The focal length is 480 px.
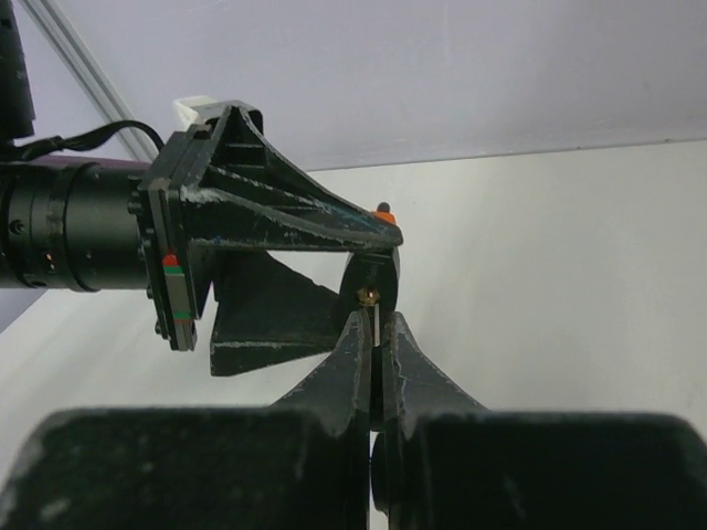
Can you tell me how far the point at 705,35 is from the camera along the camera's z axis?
0.435 metres

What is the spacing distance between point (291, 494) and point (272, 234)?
154 mm

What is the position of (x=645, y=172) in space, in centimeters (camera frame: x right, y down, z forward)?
(29.6, -9.4, 46.3)

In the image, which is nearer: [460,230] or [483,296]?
[483,296]

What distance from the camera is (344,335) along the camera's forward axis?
0.395 ft

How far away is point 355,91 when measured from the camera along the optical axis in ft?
2.058

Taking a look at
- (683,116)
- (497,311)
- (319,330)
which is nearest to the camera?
(319,330)

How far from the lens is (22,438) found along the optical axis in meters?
0.482

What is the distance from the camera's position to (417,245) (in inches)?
19.67

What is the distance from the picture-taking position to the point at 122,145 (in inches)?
32.31

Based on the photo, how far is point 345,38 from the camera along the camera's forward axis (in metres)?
0.584

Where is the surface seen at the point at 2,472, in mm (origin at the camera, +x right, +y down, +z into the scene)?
(-321, 190, 456)

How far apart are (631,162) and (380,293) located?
0.411 m

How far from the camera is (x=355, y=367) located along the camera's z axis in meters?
0.097

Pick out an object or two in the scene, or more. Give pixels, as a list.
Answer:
- key (376,320)

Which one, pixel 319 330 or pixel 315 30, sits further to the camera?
pixel 315 30

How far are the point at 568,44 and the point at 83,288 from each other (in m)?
0.502

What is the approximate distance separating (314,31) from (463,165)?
0.248m
